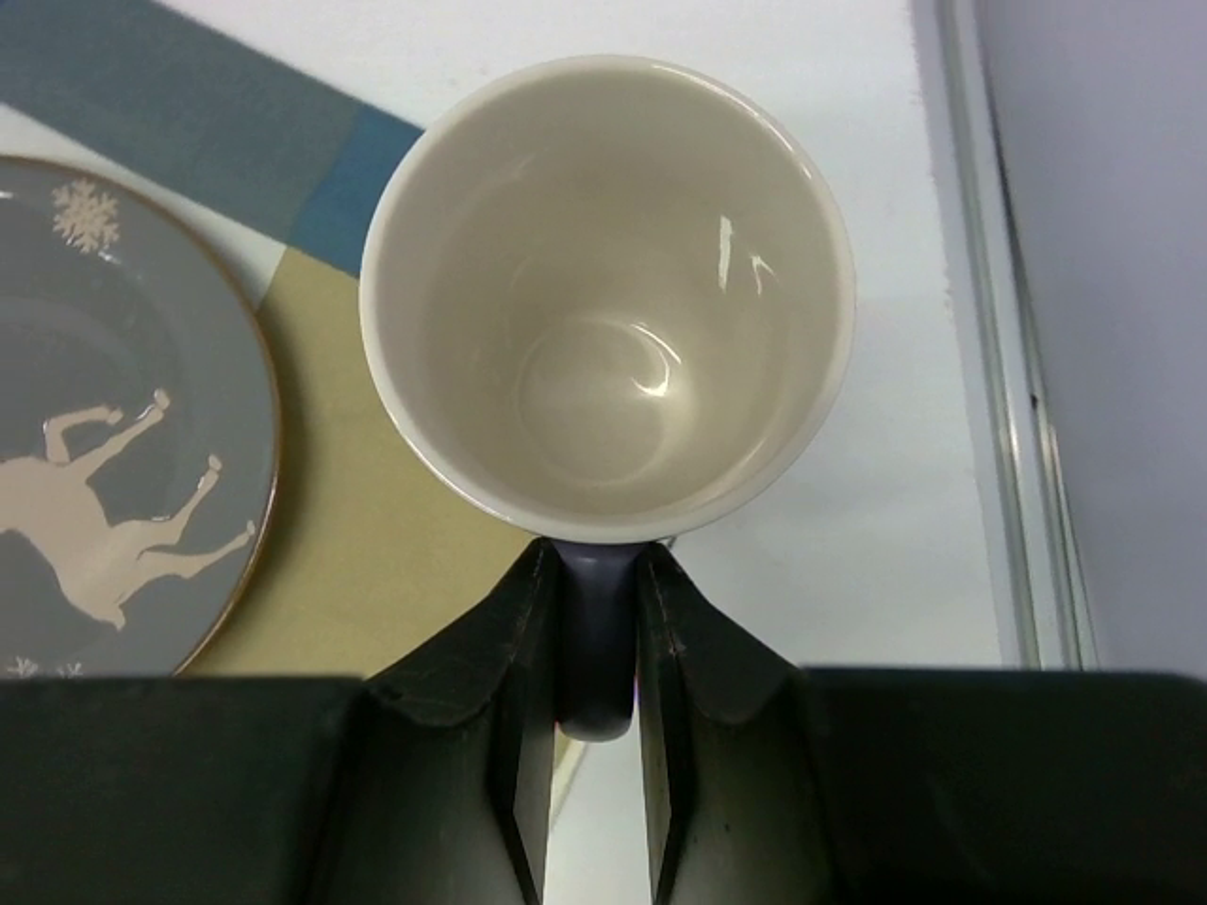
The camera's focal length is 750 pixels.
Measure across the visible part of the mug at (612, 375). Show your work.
True size ≈ 7.4 cm
Opposite edges: (435, 474), (846, 246)
Size in the image = sqrt((846 - 435)^2 + (474 - 246)^2) = 470 px
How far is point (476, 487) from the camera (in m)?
0.111
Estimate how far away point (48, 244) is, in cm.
27.2
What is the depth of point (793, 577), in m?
0.290
